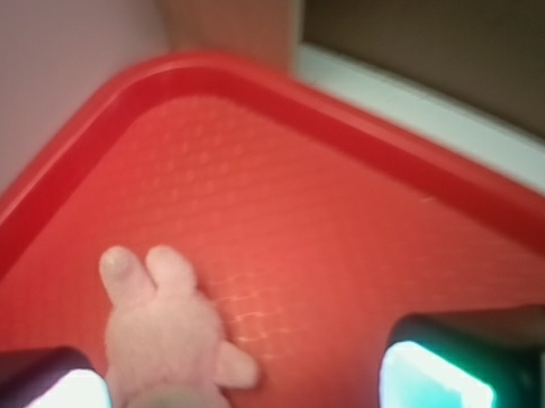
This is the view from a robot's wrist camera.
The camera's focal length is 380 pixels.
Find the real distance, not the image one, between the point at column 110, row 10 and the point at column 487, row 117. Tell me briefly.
Looks like 0.192 m.

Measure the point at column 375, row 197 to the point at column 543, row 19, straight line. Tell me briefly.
They're about 0.096 m apart.

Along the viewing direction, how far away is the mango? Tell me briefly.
I can't find the mango in this picture.

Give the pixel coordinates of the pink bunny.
column 168, row 386

